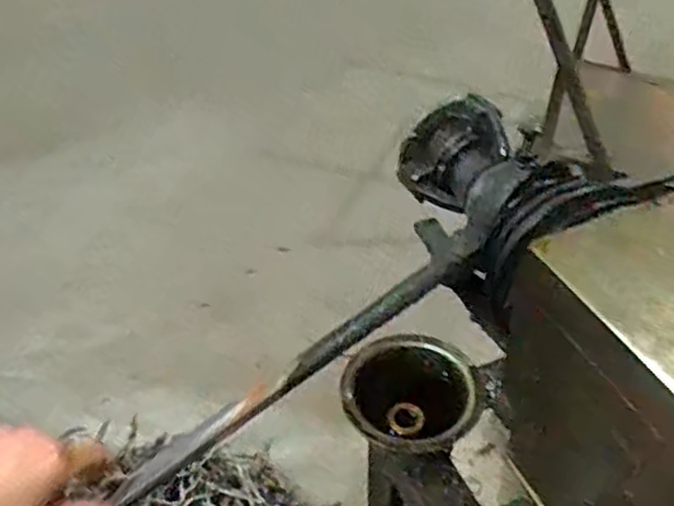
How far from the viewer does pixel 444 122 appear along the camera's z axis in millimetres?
675

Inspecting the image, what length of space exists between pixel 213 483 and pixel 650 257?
1.055 metres

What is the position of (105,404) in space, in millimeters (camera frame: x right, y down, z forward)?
(-570, 375, 1836)

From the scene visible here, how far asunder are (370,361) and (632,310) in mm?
333

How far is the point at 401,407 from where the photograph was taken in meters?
0.709

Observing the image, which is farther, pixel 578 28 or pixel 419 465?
pixel 578 28

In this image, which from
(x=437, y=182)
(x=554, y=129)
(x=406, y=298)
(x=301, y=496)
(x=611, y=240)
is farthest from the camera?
(x=554, y=129)

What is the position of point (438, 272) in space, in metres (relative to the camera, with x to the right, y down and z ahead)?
(0.079, 0.015, 0.566)

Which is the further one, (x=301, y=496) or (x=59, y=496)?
(x=301, y=496)

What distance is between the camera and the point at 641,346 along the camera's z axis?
0.414 meters

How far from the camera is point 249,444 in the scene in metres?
1.496

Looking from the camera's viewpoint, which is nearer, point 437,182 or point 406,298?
point 406,298

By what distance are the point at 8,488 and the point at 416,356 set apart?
42.2 cm

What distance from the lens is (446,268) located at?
0.570m

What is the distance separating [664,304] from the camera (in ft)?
1.448

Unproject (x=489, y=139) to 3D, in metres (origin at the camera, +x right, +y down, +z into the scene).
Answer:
(0.137, -0.102, 0.652)

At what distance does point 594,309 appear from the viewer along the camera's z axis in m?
0.435

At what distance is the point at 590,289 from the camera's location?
1.478ft

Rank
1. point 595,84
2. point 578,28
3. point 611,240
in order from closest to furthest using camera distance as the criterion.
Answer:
point 611,240
point 578,28
point 595,84

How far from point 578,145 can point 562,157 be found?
198 millimetres

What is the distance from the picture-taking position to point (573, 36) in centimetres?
223.1

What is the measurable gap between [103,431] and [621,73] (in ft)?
6.623

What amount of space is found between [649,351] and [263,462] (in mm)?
1136
